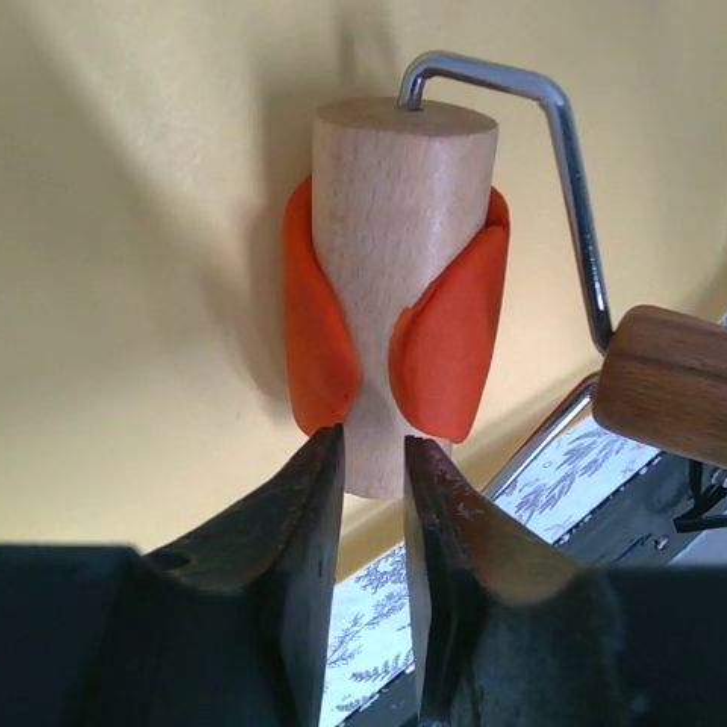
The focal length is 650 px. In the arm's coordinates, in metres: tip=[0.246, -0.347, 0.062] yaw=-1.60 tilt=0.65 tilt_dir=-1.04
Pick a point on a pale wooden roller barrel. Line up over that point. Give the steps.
Pale wooden roller barrel: at (405, 162)
Where the gripper would land: (349, 428)
Error right in the image ≈ 0.011 m
Error up in the image ≈ 0.062 m
Image right, in the arm's axes = (cos(yaw), sin(yaw)) = (cos(-1.60), sin(-1.60)) = (-0.029, -1.000)
Image up, in the arm's axes = (-sin(yaw), cos(yaw)) = (1.000, -0.029)
Move = error right × image right + error up × image up = 0.011 × (-0.029, -1.000) + 0.062 × (1.000, -0.029) = (0.062, -0.013) m
Goal = tip + move = (0.246, -0.347) + (0.062, -0.013) = (0.308, -0.360) m
Length of the move = √(0.062² + (-0.013)²) = 0.063 m
Already lined up (within 0.02 m)? 0.063 ≥ 0.02, so no
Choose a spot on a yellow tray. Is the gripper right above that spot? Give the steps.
Yellow tray: at (24, 159)
Where the gripper would land: (349, 428)
Error right in the image ≈ -0.051 m
Error up in the image ≈ 0.063 m
Image right, in the arm's axes = (cos(yaw), sin(yaw)) = (cos(-1.60), sin(-1.60)) = (-0.029, -1.000)
Image up, in the arm's axes = (-sin(yaw), cos(yaw)) = (1.000, -0.029)
Move = error right × image right + error up × image up = -0.051 × (-0.029, -1.000) + 0.063 × (1.000, -0.029) = (0.064, 0.049) m
Goal = tip + move = (0.246, -0.347) + (0.064, 0.049) = (0.310, -0.298) m
Length of the move = √(0.064² + 0.049²) = 0.081 m
Lined up (within 0.02 m)? 0.081 ≥ 0.02, so no
